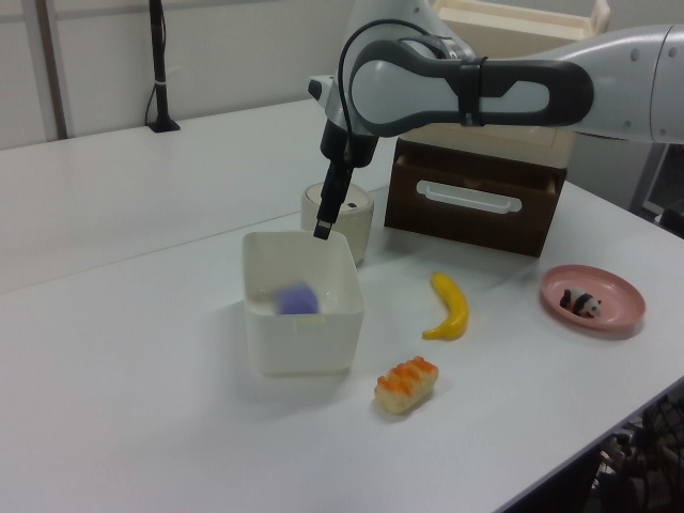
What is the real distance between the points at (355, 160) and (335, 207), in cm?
6.8
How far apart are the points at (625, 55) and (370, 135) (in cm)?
35.4
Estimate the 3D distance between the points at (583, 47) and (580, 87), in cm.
4.5
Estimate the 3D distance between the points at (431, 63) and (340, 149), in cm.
22.5
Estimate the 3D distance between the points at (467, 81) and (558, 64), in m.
0.09
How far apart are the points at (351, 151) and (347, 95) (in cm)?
7.7
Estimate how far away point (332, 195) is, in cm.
86.2
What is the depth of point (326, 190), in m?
0.86
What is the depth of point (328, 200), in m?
0.87
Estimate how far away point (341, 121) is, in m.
0.83
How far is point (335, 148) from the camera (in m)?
0.86
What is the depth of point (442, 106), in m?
0.66
